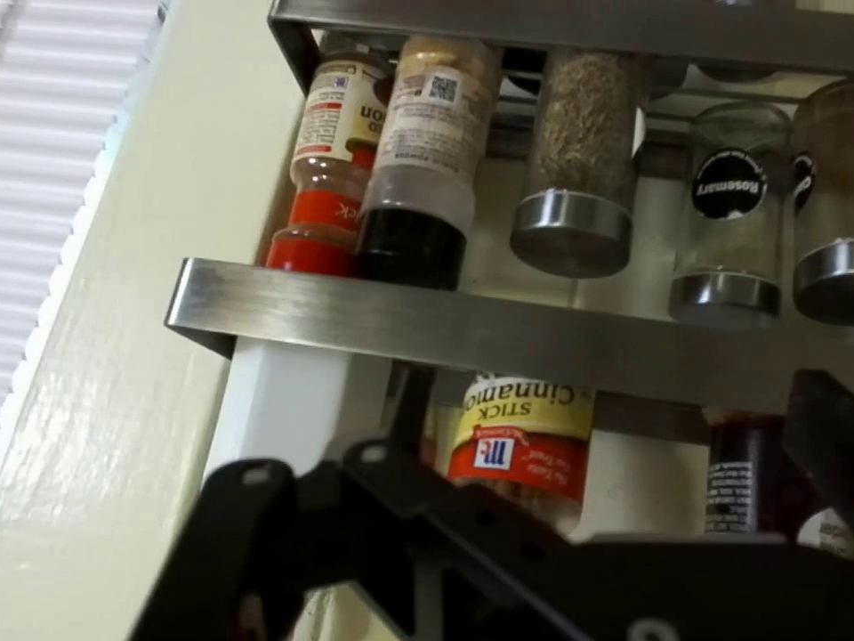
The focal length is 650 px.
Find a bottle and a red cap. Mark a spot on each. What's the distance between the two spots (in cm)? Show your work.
Bottle: at (431, 150), depth ≈ 24.8 cm
Red cap: at (297, 255), depth ≈ 25.8 cm
Difference in the image plane ≈ 6.7 cm
Depth difference = 25.8 - 24.8 = 1.0 cm
Total distance = √(difference in the image plane² + depth difference²) = √(6.7² + 1.0²) = 6.8 cm
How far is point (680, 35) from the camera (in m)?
0.236
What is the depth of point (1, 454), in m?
0.369
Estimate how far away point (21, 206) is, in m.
0.421
